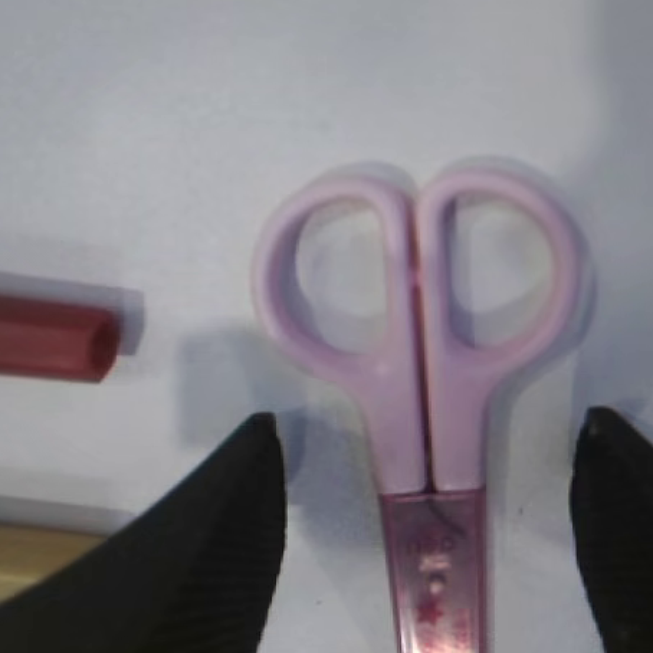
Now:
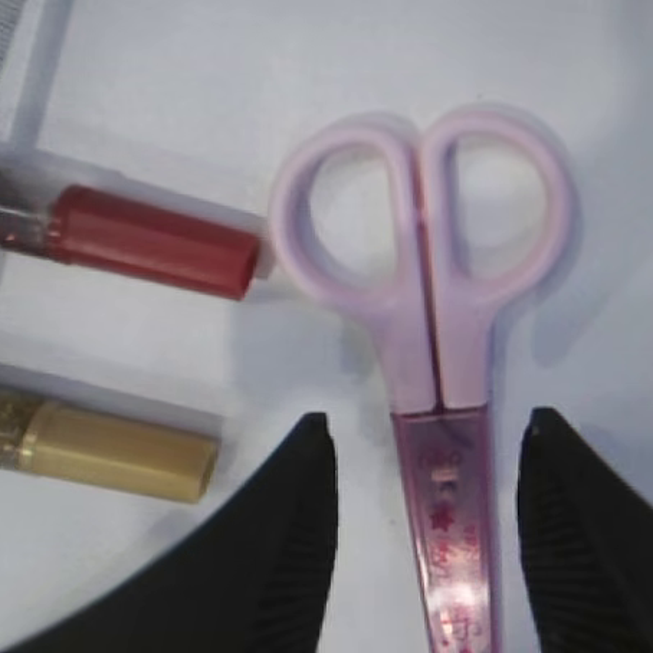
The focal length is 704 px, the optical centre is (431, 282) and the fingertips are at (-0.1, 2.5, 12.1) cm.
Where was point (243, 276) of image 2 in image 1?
[94, 356]
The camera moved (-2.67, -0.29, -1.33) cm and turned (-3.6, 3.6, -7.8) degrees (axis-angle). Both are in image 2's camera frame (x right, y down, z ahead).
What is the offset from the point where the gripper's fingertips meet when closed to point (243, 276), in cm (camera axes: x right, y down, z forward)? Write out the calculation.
Match in image 1: (94, 356)
Lens distortion: small
Corrected for the turn = (94, 356) rotated by (3.6, -3.6, 7.8) degrees = (35, 263)
Parallax in x = 35 - 243 = -208 px
Pixels from centre = 35 - 431 = -396 px
Depth = (focal length * move right - pixels from centre * move ahead) / parallax = (704 * (-2.67) - (-396) * (-1.33)) / (-208) = (-1879.68 - 526.68) / (-208) = -2406.36 / (-208) = 11.6 cm
Right of the camera = (x - centre x) * depth / focal length = (243 - 431) * 11.6 / 704 = -3.1 cm
Down from the camera = (y - centre y) * depth / focal length = (276 - 282) * 11.6 / 704 = -0.1 cm
Offset = (right, down, depth) - fingertips = (-3.1, -0.1, 11.6) - (-0.1, 2.5, 12.1) = (-3.0, -2.6, -0.5) cm
Between the fingers? no
